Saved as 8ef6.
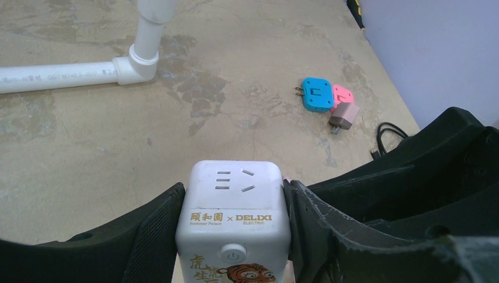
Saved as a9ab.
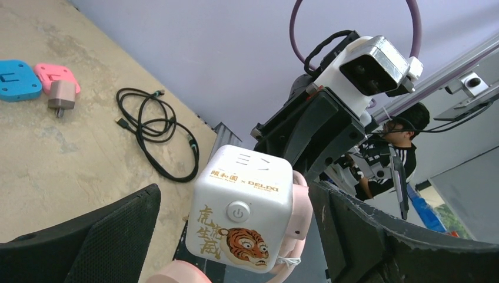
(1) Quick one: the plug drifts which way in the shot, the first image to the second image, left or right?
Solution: Left.
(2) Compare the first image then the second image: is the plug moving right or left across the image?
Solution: Left.
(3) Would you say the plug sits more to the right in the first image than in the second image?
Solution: Yes.
